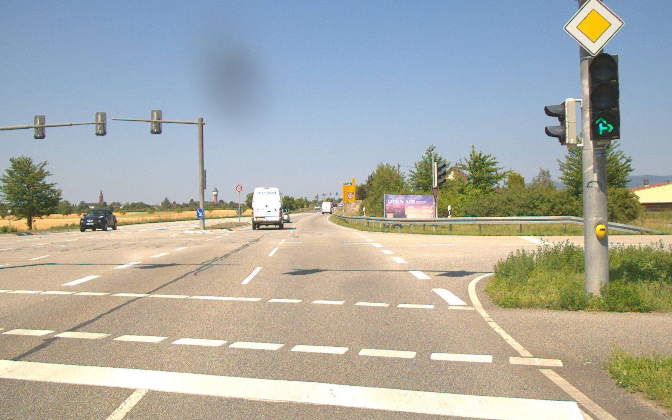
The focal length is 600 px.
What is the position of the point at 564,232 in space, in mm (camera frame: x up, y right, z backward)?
(-902, 9681, -25502)

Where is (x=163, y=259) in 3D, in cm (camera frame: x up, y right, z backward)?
(-131, -480, -1686)

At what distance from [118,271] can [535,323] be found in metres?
9.88

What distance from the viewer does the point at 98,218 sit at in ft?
143

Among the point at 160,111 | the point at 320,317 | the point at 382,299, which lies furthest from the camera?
the point at 160,111

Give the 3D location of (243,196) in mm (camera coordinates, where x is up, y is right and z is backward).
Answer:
(1186, -8399, -54766)

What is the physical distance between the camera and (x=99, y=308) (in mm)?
8736

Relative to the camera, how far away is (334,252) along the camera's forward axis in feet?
60.7

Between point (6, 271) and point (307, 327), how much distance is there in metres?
10.1

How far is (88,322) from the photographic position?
7.85 meters

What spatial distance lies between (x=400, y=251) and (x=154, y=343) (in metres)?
12.3

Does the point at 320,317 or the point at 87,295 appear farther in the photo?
the point at 87,295

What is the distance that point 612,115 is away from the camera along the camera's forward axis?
828cm

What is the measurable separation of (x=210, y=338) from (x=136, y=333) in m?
0.97

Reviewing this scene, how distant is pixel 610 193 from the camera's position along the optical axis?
126 ft

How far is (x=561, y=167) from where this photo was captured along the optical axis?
134 feet

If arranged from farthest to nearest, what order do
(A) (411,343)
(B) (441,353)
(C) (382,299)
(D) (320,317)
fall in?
(C) (382,299), (D) (320,317), (A) (411,343), (B) (441,353)

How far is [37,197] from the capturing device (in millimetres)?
63783

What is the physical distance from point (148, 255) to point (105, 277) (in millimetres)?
6044

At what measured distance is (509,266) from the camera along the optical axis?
11.2 metres

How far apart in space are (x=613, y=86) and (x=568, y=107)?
0.81 metres

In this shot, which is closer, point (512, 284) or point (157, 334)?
point (157, 334)

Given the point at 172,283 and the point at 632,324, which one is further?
the point at 172,283
